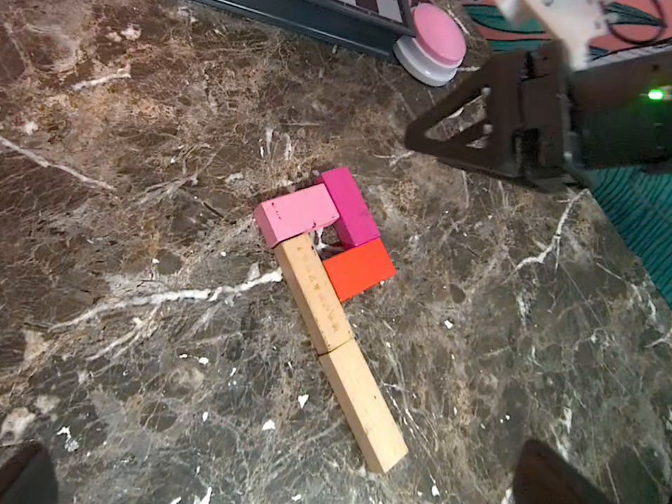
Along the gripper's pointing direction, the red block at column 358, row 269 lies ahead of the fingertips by 22.6cm.
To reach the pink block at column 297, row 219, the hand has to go right.
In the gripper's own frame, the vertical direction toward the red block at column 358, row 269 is down.
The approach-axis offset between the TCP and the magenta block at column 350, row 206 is 26.6cm.
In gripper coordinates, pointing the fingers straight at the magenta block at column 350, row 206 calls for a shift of 5.5cm to the right and 8.3cm down.
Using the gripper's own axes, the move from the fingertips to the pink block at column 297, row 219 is 1.2cm to the right, 7.8cm down and 23.8cm forward.
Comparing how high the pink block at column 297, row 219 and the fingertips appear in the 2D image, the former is higher.
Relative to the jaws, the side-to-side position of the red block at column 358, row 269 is 5.7cm to the right.
